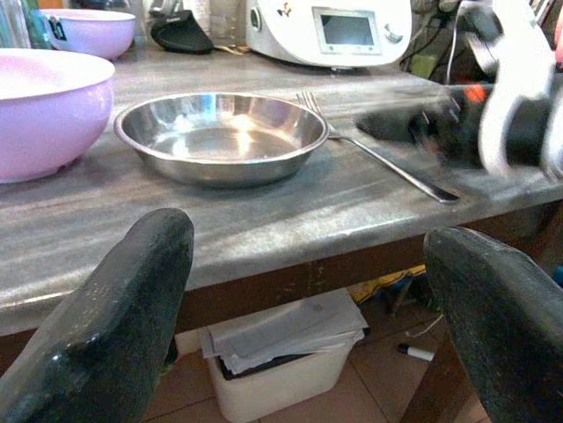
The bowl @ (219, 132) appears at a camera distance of 30 centimetres.
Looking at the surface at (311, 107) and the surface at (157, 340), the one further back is the surface at (311, 107).
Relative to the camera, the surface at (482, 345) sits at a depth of 7 centimetres.
